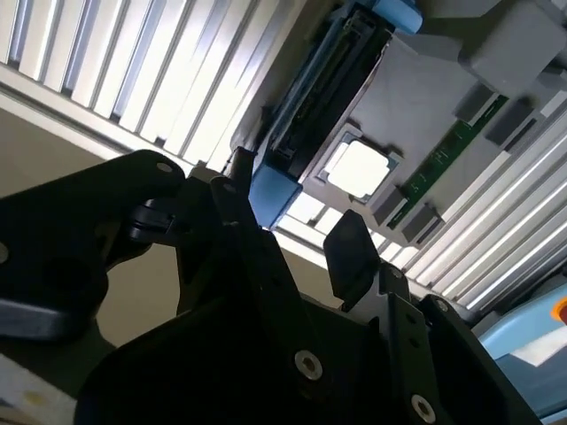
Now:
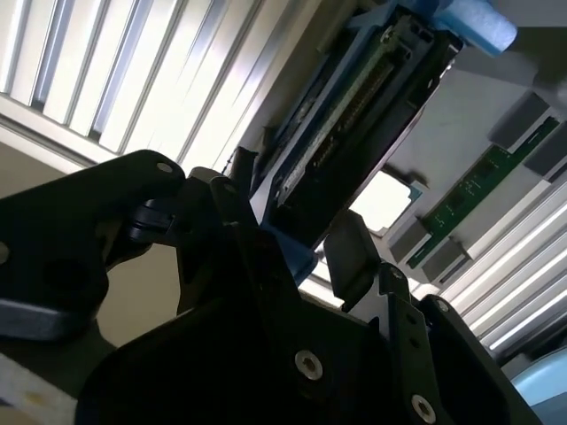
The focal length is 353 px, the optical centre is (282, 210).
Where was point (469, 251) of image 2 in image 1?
[443, 216]
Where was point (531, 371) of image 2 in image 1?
[500, 324]
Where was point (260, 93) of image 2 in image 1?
[258, 76]
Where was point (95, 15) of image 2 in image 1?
[117, 13]
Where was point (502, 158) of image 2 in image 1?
[465, 130]
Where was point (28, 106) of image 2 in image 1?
[59, 93]
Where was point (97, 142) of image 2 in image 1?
[117, 124]
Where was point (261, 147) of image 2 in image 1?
[260, 122]
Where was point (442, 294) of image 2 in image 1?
[422, 257]
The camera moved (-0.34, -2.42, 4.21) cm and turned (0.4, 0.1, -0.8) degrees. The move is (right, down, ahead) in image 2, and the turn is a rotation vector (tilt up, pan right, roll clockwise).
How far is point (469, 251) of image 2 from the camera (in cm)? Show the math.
Same point in image 1: (443, 216)
Lens distortion: small
With the camera's turn undone = (443, 216) rotated by (-0.4, -0.1, 0.8) degrees = (442, 221)
Disparity in y = 221 - 251 = -30 px
Pixels from centre = 221 - 210 = 11 px
Depth = (focal length * move down - pixels from centre * move ahead) / disparity = (353 * (-2.42) - 11 * 4.21) / (-30) = (-854.26 - 46.31) / (-30) = -900.57 / (-30) = 30.0 cm
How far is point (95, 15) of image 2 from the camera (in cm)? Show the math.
Same point in image 1: (117, 13)
Lens distortion: small
With the camera's turn undone = (117, 13) rotated by (-0.4, -0.1, 0.8) degrees = (120, 14)
Disparity in x = 120 - 95 = 25 px
Pixels from centre = 120 - 282 = -162 px
Depth = (focal length * move right - pixels from centre * move ahead) / disparity = (353 * (-0.34) - (-162) * 4.21) / 25 = (-120.02 - (-682.02)) / 25 = 562 / 25 = 22.5 cm
